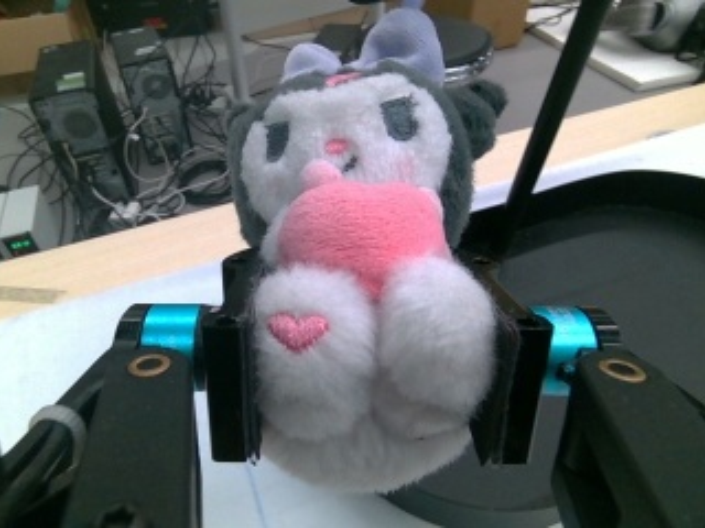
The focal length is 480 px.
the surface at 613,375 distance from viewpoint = 0.071 metres
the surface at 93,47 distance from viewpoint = 1.375 metres
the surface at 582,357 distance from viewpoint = 0.075 metres
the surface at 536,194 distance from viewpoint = 0.313 metres
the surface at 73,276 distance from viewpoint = 0.325 metres
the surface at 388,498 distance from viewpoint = 0.203 metres
